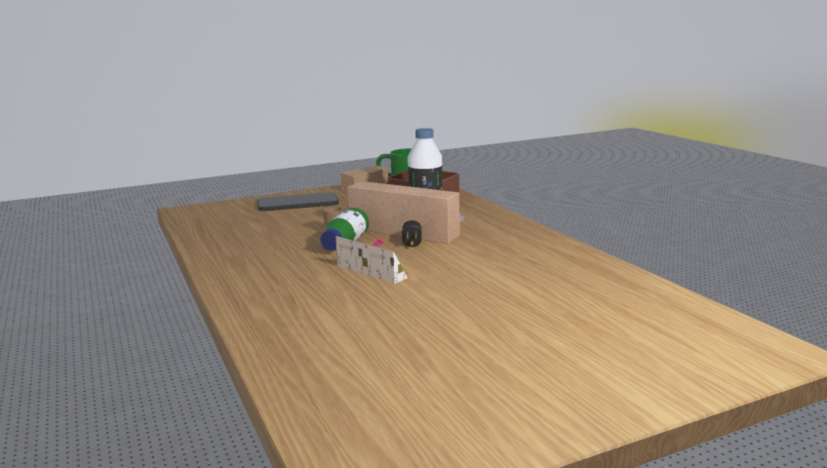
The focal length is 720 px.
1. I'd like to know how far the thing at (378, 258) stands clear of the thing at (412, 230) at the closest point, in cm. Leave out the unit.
8.5
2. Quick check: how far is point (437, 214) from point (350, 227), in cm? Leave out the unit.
13.4
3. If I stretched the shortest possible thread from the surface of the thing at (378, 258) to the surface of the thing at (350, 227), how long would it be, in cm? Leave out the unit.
2.9
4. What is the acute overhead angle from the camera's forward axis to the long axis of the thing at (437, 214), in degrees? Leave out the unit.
60
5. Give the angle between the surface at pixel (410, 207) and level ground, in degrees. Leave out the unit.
90
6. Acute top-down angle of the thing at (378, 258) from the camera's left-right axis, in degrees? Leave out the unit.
41
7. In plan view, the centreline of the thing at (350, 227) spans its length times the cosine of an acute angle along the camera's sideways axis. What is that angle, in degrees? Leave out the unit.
72
